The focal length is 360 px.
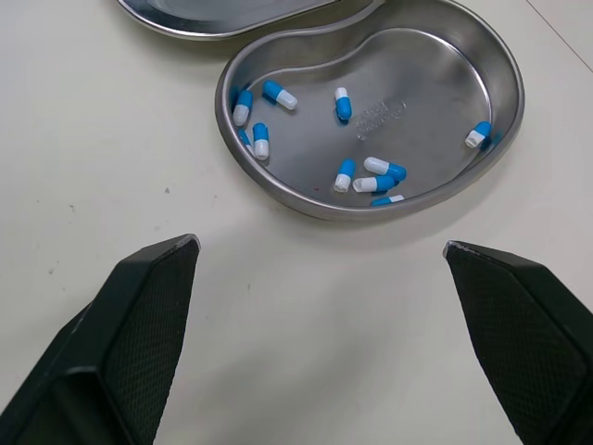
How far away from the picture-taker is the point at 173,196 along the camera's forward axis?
0.172 m

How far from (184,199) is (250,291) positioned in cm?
5.4

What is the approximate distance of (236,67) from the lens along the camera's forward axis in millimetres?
176

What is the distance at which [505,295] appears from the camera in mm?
75

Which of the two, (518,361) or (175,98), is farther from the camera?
(175,98)

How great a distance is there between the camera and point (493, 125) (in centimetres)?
21.3

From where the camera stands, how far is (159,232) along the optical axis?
16.5 cm

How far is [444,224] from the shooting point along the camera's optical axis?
0.190 meters

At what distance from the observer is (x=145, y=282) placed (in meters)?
0.067

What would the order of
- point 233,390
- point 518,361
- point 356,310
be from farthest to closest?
point 356,310, point 233,390, point 518,361

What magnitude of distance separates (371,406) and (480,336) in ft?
0.269

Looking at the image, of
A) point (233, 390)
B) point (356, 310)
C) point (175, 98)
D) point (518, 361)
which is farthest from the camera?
point (175, 98)

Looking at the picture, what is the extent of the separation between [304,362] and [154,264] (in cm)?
10.1

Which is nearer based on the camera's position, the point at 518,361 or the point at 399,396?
the point at 518,361

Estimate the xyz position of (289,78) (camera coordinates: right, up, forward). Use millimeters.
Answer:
(-5, 81, 202)

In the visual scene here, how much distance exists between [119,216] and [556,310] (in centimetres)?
16.3

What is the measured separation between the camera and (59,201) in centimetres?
16.2

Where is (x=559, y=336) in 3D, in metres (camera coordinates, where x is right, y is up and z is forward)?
(0.044, -0.019, 0.060)

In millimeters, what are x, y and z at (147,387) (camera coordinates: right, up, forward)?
(-28, -30, 66)

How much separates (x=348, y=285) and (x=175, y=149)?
4.25 inches

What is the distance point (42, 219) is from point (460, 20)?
252 mm

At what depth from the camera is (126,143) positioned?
0.581ft

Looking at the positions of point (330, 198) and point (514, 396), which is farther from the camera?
point (330, 198)
